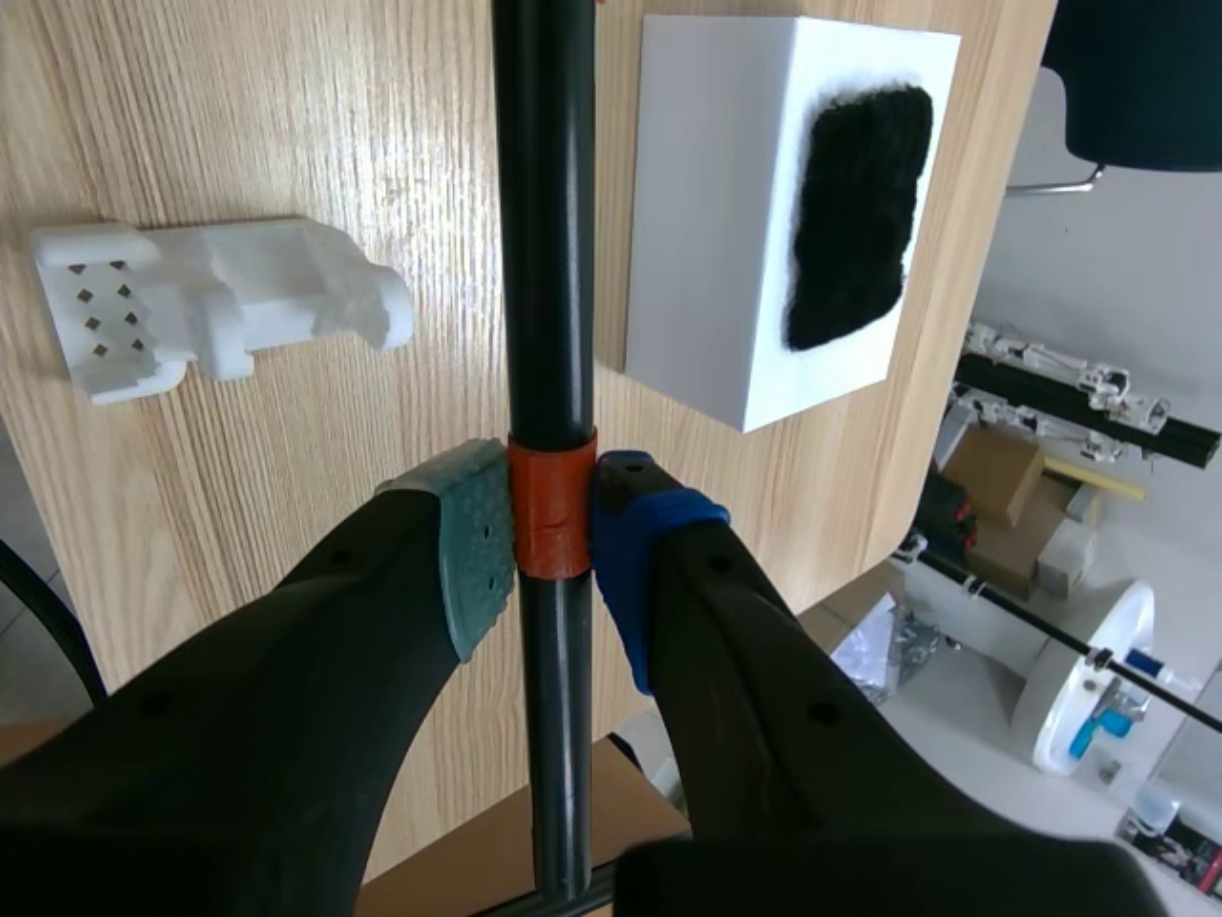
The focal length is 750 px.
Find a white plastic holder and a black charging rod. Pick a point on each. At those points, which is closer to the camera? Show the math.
White plastic holder: pixel (210, 306), depth: about 19.1 cm
Black charging rod: pixel (547, 289), depth: about 10.5 cm
Compare the depths: 10.5 < 19.1
Answer: black charging rod
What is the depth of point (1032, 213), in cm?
167.0
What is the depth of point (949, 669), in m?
2.158
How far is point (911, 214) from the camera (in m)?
0.311
